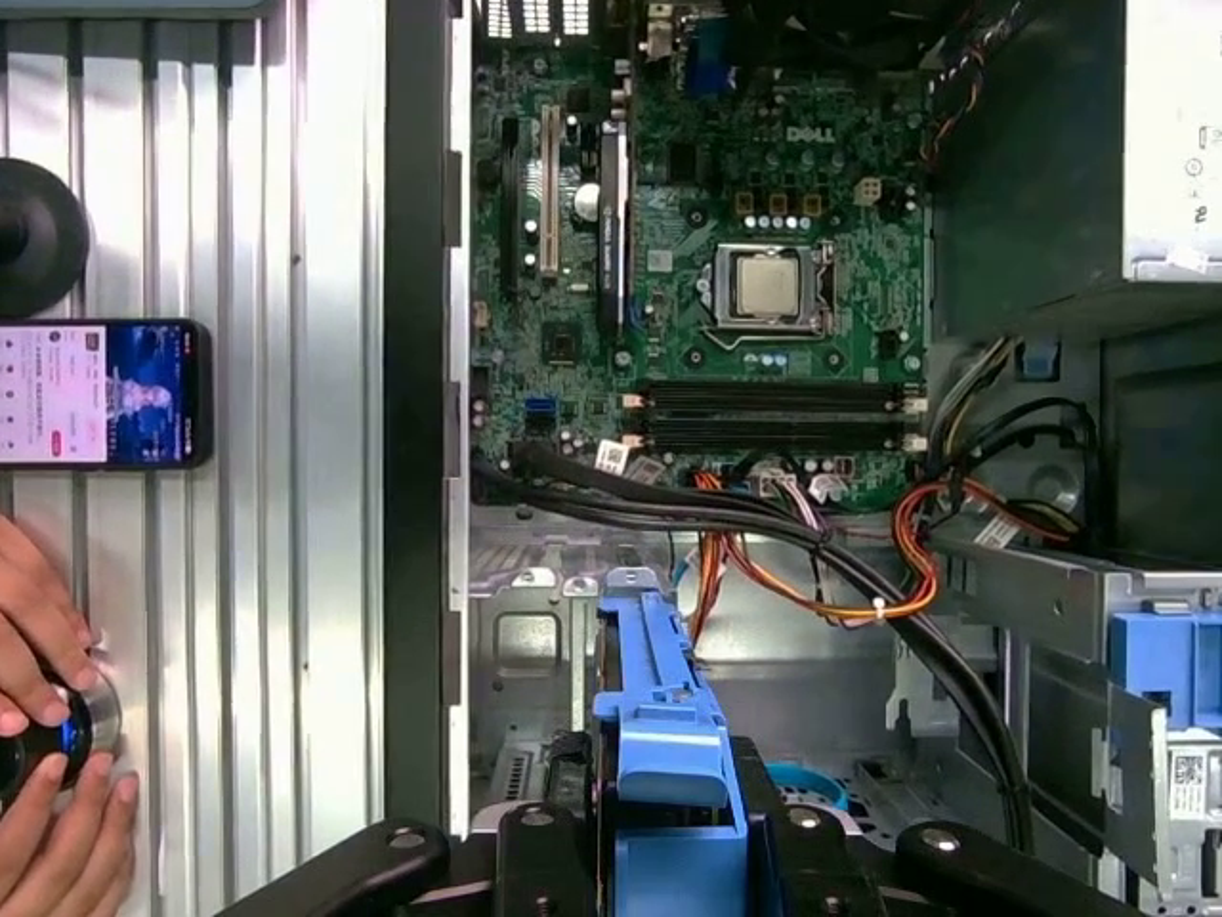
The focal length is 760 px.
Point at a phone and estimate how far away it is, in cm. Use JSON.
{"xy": [100, 392], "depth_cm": 39.4}
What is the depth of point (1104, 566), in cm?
28.8
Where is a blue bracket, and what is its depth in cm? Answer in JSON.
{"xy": [663, 717], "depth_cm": 14.0}
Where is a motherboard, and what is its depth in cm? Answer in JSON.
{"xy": [697, 285], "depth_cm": 39.8}
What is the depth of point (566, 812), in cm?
11.1
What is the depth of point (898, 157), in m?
0.405
